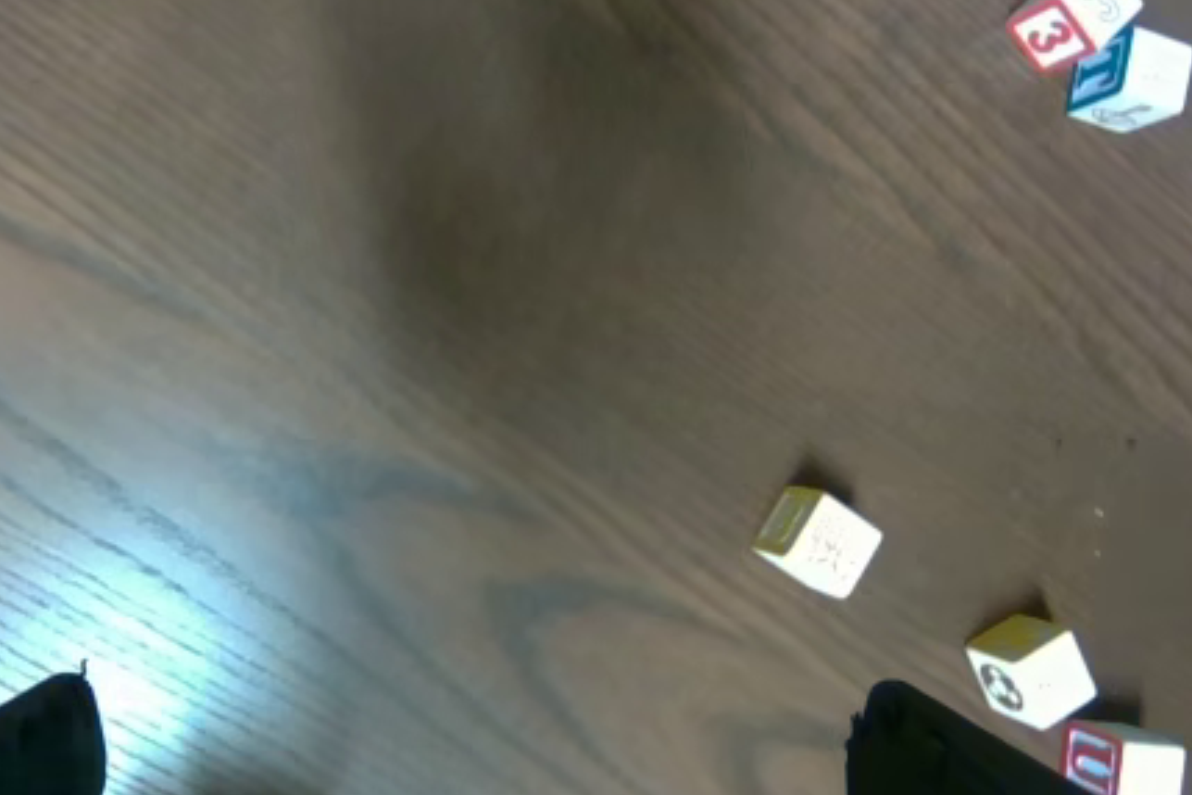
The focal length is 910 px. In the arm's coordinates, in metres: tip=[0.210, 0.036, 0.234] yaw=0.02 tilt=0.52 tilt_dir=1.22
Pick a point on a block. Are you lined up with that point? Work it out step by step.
Block: at (1023, 657)
Spot straight below the gripper: (340, 512)
Gap right in the image: about 0.271 m
Gap up in the image: about -0.057 m
Image right, in the arm's axes = (cos(yaw), sin(yaw)) = (cos(0.02), sin(0.02)) = (1.000, 0.020)
Image up, in the arm's axes = (-sin(yaw), cos(yaw)) = (-0.020, 1.000)
Move = gap right * image right + gap up * image up = 0.271 * (1.000, 0.020) + (-0.057) * (-0.020, 1.000) = (0.272, -0.052) m
Target = tip + move = (0.210, 0.036) + (0.272, -0.052) = (0.482, -0.016) m
Length of the move = sqrt(0.272^2 + (-0.052)^2) = 0.277 m
Lined up (within 0.02 m)? 0.277 >= 0.02, so no
